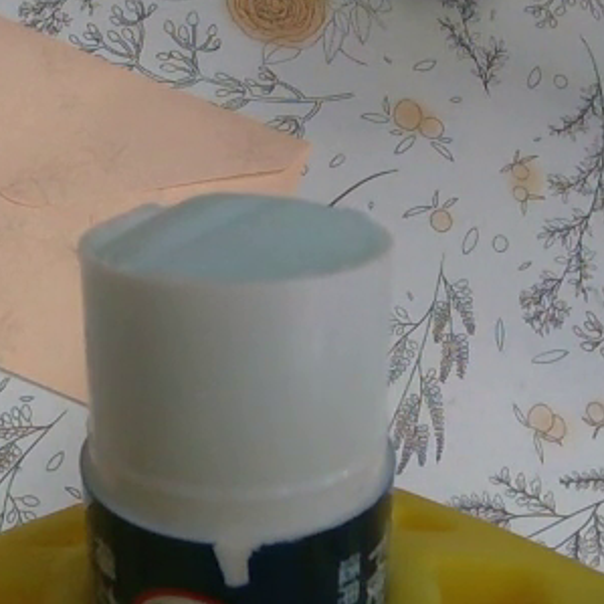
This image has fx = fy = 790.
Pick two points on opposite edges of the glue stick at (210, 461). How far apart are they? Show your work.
True span ≈ 2.3 cm
Edge pixels: (81, 461), (392, 461)
Span in pixels = 392 − 81 = 311 px
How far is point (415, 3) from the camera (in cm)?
31.0
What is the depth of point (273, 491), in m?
0.050
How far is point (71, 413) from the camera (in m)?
0.231
